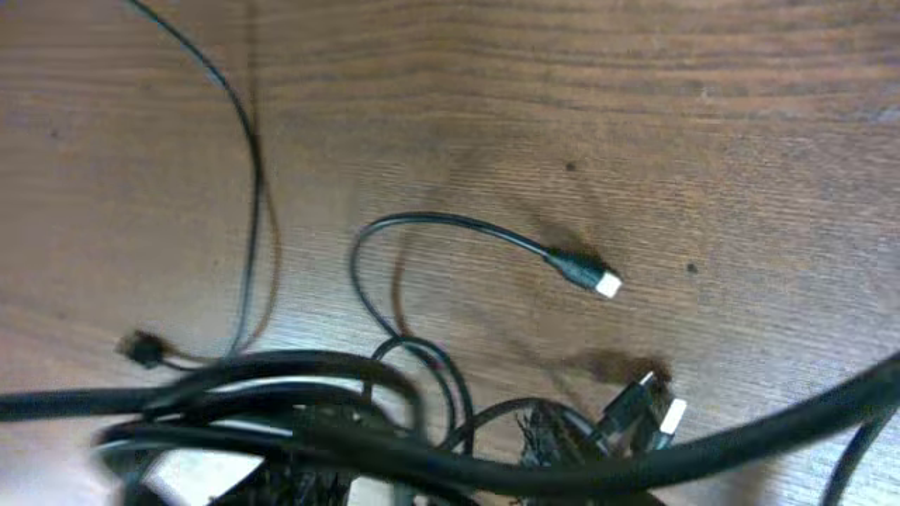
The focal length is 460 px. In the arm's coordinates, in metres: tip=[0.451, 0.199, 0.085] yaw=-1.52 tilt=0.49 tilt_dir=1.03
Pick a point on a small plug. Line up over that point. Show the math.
Small plug: pixel (582, 269)
Where the gripper would land: (539, 309)
Error right in the picture ≈ 0.016 m
Error up in the picture ≈ 0.017 m
Picture right, in the arm's axes = (cos(yaw), sin(yaw)) = (cos(-1.52), sin(-1.52)) = (0.051, -0.999)
Picture up, in the arm's axes = (-sin(yaw), cos(yaw)) = (0.999, 0.051)
Move = error right · picture right + error up · picture up = 0.016 · (0.051, -0.999) + 0.017 · (0.999, 0.051) = (0.018, -0.015) m
Target = tip + move = (0.451, 0.199) + (0.018, -0.015) = (0.469, 0.184) m
Length of the move = √(0.018² + (-0.015)²) = 0.023 m
Lined up to begin with (within 0.02 m)? 0.023 ≥ 0.02, so no
